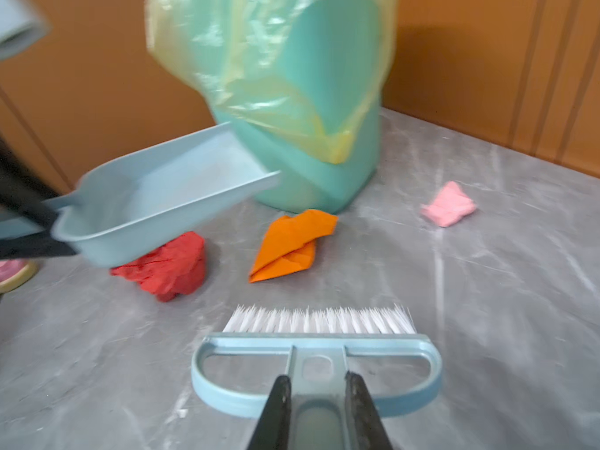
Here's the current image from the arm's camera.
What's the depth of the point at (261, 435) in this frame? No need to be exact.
~7 cm.

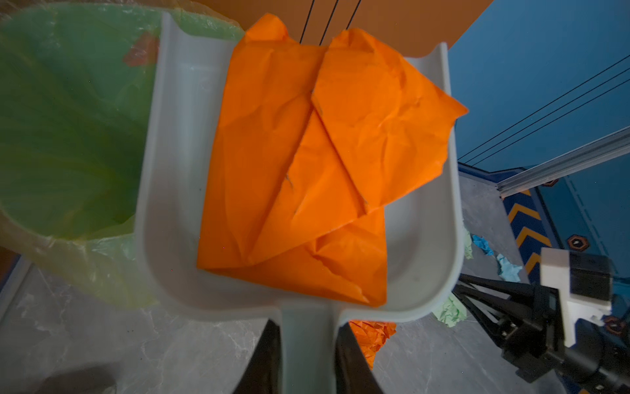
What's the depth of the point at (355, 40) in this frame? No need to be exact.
~9 cm.

